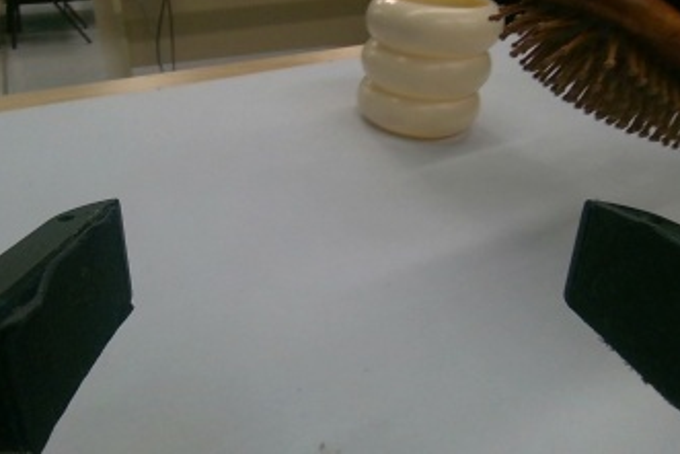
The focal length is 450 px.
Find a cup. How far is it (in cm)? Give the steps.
Position in the image: (428, 60)
Edges: (361, 55), (490, 70)
Size in pixels = √((490 - 361)² + (70 - 55)²) = 130 px
Actual size ≈ 10.0 cm
Distance = focal length · actual size / size in pixels = 450 · 10.0 / 130 = 34.6 cm
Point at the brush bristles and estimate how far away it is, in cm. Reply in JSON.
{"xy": [621, 74], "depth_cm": 18.0}
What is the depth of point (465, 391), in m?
0.181
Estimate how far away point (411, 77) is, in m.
0.333
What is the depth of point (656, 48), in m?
0.169
